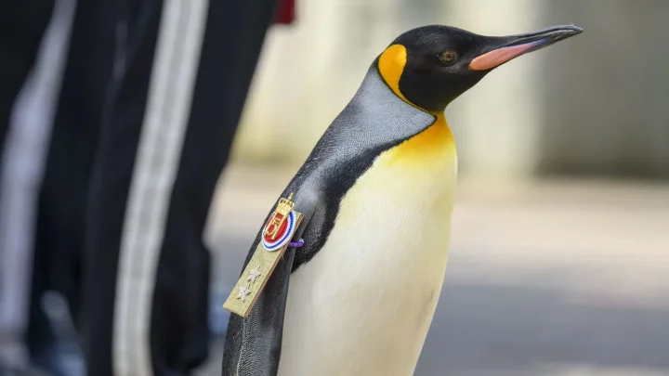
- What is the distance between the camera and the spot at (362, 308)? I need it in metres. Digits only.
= 1.510
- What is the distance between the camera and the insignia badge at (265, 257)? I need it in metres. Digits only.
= 1.438
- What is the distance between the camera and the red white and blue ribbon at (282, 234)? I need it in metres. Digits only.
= 1.440
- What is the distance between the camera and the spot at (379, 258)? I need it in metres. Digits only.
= 1.501
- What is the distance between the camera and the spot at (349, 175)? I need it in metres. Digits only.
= 1.524
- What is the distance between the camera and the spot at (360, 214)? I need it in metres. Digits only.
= 1.518
